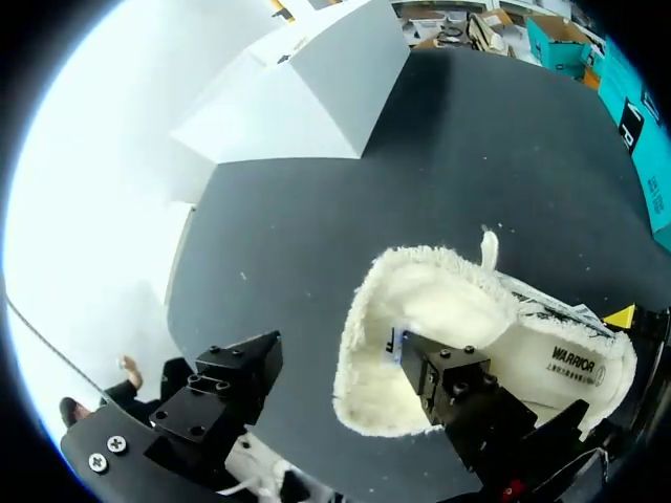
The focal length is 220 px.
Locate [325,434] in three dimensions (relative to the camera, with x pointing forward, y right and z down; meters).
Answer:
(0.172, -0.017, 0.179)

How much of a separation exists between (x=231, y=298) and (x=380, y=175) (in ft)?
0.797

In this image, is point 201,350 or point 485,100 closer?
point 485,100

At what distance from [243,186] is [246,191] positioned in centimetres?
1.9

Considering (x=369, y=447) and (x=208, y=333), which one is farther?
(x=208, y=333)

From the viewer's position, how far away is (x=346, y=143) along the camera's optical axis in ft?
0.694

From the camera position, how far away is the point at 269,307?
0.238 metres

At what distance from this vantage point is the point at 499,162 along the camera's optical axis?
164mm

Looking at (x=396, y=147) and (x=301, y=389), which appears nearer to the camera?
(x=301, y=389)

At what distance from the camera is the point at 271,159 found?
308 mm

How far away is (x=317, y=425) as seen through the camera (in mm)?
179

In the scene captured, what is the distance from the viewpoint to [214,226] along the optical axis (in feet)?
1.097

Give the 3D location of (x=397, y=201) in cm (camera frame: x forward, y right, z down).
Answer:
(20.3, 5.3, -5.4)

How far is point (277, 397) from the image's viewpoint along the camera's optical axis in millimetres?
206

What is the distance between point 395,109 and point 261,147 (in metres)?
0.193

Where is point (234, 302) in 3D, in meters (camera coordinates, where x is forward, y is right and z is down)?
(0.268, -0.144, 0.059)

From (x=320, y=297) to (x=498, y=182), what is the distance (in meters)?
0.207

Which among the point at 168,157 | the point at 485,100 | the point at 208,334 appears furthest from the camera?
the point at 168,157

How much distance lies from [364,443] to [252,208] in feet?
1.059

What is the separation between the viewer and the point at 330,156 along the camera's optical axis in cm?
25.1

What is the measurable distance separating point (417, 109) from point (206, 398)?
0.317 m

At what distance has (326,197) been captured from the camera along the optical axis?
24.0 centimetres

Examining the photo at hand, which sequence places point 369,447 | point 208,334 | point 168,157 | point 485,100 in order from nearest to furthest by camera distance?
point 369,447 → point 485,100 → point 208,334 → point 168,157
